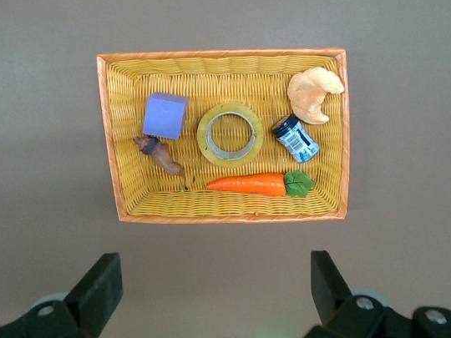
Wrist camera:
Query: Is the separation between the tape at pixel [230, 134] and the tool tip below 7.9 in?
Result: no
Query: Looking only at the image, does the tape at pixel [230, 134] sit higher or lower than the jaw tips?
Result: higher
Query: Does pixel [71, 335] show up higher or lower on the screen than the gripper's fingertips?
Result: lower
